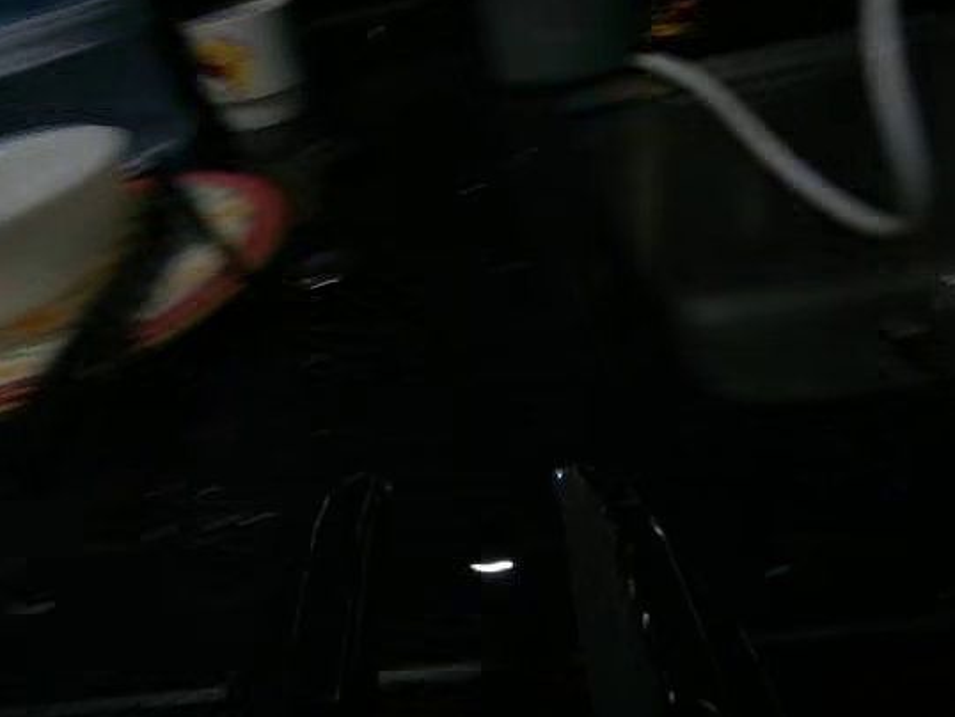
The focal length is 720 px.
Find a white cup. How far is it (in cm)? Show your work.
Pixel: (244, 47)
Edge pixels: (201, 82), (295, 50)
Span in the image = √((295 - 201)² + (82 - 50)²) = 99 px
Real span ≈ 7.5 cm
Depth = focal length × real span / span in the image = 720 × 7.5 / 99 = 54.5 cm
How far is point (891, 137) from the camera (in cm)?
39.3
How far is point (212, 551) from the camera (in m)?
0.192
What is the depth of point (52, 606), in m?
0.187
